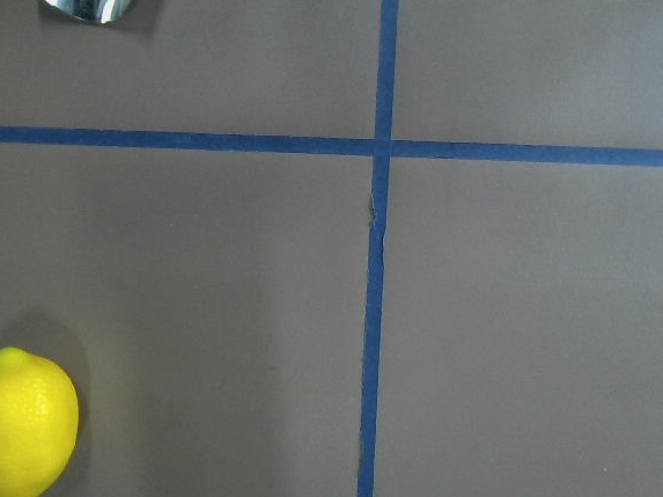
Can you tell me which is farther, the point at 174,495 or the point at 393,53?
the point at 174,495

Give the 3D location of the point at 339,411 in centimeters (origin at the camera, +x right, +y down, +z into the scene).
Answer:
(0.5, 10.2, 33.4)

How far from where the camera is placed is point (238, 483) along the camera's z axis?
0.339 metres

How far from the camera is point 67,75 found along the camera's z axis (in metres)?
0.322

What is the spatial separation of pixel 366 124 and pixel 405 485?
0.741 feet

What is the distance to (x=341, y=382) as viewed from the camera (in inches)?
13.11

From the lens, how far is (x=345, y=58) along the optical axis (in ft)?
1.045

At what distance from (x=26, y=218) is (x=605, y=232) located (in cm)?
35.4

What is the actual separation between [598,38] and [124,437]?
0.378 metres

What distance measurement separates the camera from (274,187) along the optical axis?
32.5 centimetres

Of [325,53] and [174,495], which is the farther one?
[174,495]

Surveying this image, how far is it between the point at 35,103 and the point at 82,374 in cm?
16.9

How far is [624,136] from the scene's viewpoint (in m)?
0.319

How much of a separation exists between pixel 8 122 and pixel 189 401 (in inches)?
8.01

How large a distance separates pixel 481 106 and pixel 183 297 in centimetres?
21.5

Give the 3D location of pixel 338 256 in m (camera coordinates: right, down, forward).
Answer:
(0.004, 0.005, 0.327)

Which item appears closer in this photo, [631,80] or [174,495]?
[631,80]

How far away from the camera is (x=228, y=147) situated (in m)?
0.324

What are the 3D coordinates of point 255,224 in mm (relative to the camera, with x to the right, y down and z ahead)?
(-47, -15, 327)

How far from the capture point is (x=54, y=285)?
1.090 ft

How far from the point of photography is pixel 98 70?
0.322 metres
